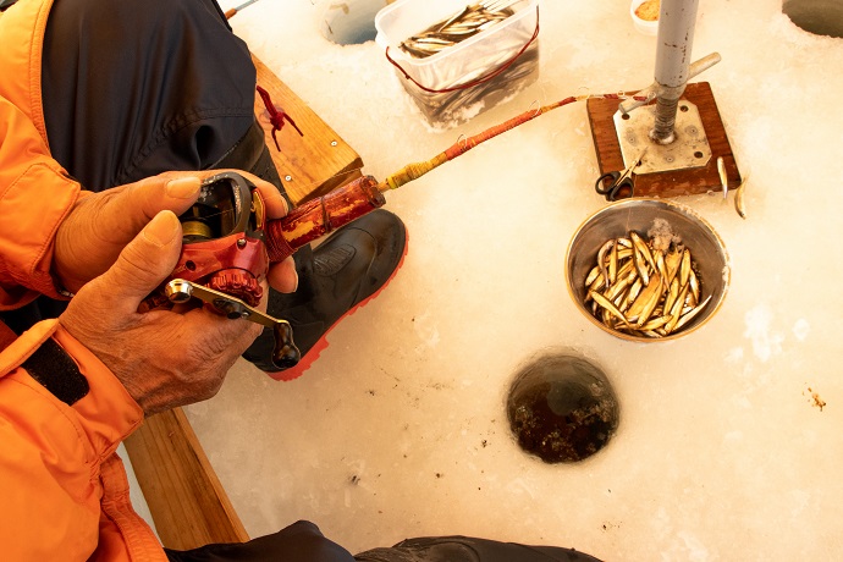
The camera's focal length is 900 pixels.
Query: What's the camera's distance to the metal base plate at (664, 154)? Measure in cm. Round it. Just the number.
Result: 96
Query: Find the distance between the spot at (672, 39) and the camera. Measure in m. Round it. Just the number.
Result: 0.80
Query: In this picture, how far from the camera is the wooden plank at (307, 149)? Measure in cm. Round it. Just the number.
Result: 104
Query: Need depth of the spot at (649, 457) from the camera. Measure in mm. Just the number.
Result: 868
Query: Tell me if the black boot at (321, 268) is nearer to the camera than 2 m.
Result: yes
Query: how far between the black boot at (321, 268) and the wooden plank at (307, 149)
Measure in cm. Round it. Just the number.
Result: 17
